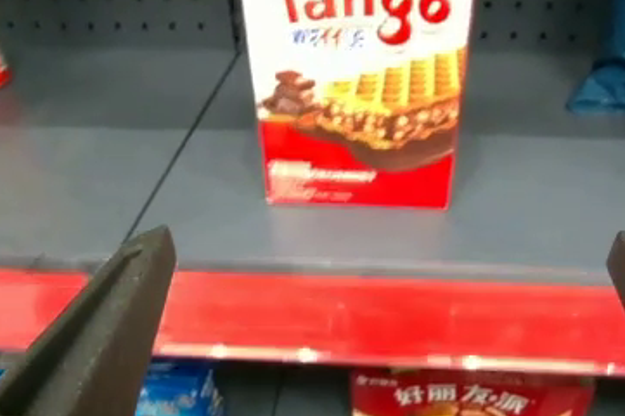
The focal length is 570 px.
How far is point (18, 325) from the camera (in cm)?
28.7
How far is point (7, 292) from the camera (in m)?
0.280
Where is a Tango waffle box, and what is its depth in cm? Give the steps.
Position in the image: (355, 16)
Edge pixels: (253, 80), (464, 80)
Size in pixels = 464 - 253 = 211 px
True size: about 10.7 cm
Depth = focal length * true size / size in pixels = 570 * 10.7 / 211 = 28.9 cm
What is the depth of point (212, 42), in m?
0.517
